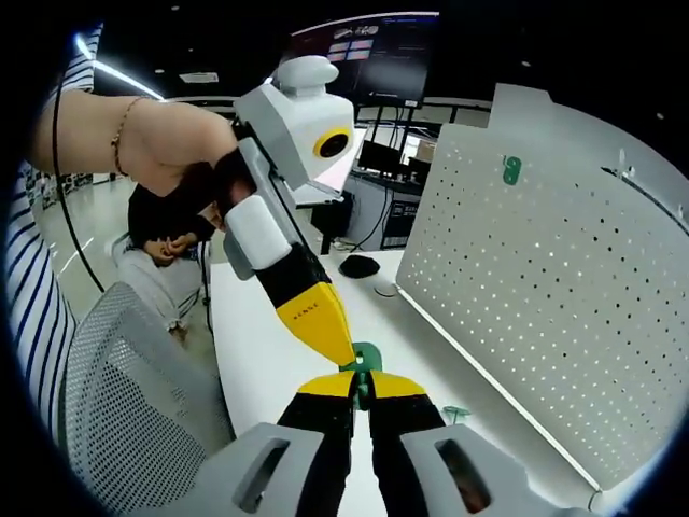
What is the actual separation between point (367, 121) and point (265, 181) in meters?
5.694

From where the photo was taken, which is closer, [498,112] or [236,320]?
[236,320]

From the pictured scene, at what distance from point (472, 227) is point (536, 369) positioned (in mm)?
255

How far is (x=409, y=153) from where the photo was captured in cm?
417.5

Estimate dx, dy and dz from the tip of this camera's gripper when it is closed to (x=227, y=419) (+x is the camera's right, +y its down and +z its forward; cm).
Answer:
(-16.3, 12.6, 6.0)

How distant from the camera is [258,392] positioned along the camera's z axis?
228 millimetres

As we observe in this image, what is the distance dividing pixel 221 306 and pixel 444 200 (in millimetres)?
435

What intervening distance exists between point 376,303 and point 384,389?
36.7 cm

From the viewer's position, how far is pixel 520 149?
0.240m

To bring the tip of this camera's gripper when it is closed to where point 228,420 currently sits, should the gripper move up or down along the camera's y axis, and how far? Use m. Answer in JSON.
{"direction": "down", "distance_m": 0.127}

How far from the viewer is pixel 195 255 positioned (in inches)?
30.92

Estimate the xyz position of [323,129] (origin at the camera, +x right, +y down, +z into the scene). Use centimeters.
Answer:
(-2.0, -8.0, 11.7)

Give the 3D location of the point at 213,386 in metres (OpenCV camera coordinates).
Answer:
(-0.178, 0.151, 0.210)

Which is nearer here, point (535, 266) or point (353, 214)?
point (535, 266)

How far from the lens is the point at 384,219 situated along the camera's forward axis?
2297 mm

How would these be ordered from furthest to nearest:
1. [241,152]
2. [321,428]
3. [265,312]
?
[265,312] → [241,152] → [321,428]

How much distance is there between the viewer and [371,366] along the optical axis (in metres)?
0.119

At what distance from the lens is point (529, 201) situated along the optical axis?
24.6 cm

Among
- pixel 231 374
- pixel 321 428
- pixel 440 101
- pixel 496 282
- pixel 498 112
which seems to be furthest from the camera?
pixel 440 101

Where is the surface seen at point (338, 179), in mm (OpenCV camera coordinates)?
(-58, -260, 661)

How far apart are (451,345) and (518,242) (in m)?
0.219

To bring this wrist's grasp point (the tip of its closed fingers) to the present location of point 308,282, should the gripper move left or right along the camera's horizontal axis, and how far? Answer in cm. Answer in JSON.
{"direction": "left", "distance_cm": 3.3}

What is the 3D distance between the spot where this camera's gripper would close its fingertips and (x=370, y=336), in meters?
0.246

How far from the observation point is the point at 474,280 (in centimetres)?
34.1

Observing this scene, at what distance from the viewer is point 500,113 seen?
2.003m

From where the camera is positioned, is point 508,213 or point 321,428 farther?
point 508,213

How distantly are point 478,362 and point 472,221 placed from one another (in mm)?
243
